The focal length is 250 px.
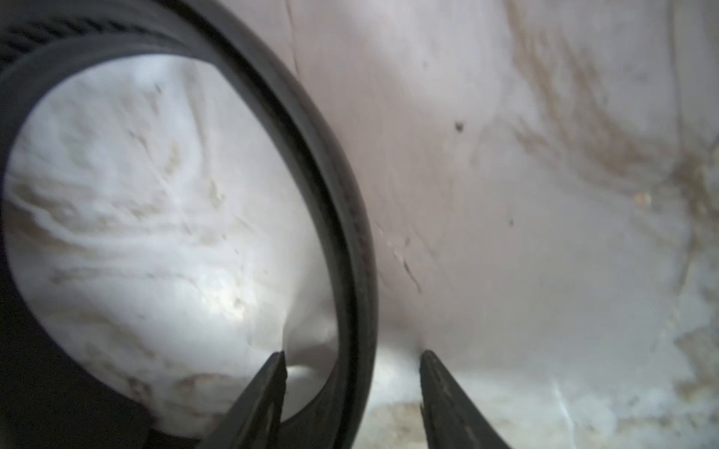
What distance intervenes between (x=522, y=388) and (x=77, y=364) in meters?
0.181

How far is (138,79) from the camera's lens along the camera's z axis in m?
0.082

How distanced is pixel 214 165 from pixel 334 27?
0.056 metres

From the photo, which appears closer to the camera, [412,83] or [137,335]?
[412,83]

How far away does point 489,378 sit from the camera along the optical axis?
97 mm

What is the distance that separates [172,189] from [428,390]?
11.0 cm

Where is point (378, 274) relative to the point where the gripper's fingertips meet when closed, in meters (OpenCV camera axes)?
(0.008, -0.034, -0.004)

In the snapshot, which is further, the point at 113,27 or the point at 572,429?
the point at 572,429

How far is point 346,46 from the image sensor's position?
0.253ft

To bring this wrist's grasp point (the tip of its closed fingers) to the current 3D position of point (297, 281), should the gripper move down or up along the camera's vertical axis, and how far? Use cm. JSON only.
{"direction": "up", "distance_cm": 3.1}

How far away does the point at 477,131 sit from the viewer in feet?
0.262

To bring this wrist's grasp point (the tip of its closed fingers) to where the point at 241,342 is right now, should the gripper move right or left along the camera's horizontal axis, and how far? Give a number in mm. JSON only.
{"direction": "left", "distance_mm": 45}

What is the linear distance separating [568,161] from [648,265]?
45 mm

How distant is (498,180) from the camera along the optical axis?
8.2cm

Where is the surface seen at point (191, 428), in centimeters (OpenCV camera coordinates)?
(-7.0, 8.3, 10.9)

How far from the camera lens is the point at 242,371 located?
0.102 metres

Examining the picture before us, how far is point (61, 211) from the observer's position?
92mm

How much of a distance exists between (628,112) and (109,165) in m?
0.171

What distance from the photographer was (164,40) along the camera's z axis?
0.079m

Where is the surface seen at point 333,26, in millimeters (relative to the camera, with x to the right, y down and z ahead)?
(-6, -56, 76)

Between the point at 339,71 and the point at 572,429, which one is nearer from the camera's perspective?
the point at 339,71

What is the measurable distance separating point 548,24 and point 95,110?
14.6 centimetres

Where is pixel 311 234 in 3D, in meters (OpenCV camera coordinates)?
(-0.015, 0.004, 0.089)

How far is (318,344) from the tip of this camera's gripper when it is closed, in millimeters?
16

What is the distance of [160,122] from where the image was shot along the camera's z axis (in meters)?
0.084
